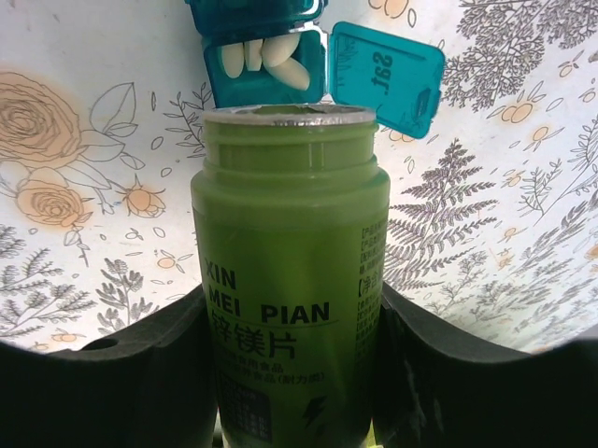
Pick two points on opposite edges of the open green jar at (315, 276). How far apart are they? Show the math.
True size: about 4.4 cm
Endpoints: (202, 276), (382, 276)
Size in the image = 382 - 202 = 180 px
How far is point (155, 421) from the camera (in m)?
0.069
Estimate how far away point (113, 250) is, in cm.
19.3
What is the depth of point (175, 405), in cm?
7.9
